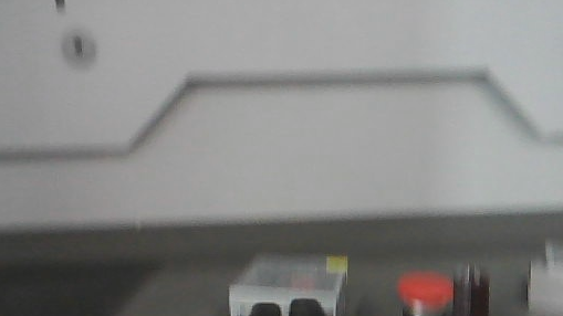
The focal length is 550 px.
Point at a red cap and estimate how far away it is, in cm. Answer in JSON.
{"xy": [426, 286], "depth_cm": 38.4}
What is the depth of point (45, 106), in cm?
90.5
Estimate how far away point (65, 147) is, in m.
0.923
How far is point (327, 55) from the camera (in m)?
0.911
